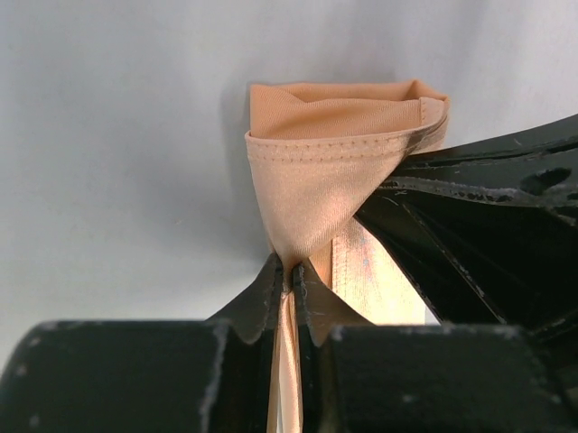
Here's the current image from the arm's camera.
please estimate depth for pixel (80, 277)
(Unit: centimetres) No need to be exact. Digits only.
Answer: 12
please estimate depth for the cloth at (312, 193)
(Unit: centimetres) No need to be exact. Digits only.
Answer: 11
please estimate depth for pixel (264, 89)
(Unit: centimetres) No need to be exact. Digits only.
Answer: 12
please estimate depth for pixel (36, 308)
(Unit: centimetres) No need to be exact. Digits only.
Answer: 11
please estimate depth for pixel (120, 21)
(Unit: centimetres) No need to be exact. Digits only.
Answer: 10
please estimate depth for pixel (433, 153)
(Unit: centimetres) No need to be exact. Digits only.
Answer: 10
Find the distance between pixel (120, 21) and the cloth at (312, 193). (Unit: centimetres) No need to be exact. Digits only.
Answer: 7
